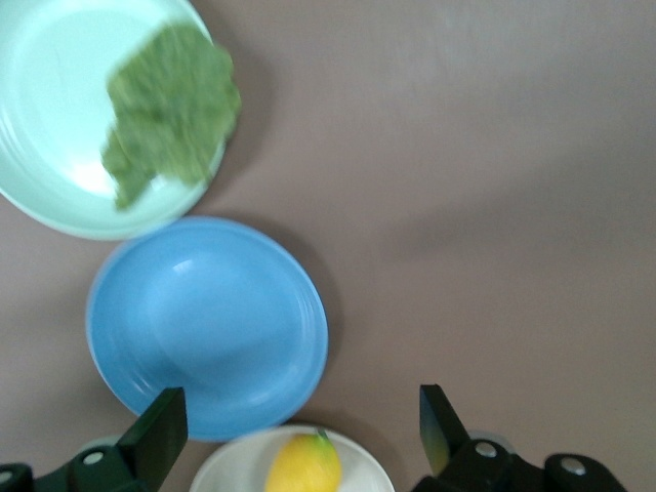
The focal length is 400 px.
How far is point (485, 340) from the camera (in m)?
0.358
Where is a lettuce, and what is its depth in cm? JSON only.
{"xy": [169, 108], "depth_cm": 29.6}
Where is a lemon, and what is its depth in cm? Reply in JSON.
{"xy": [302, 463], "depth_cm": 33.6}
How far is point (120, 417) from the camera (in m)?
0.371
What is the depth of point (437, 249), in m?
0.338
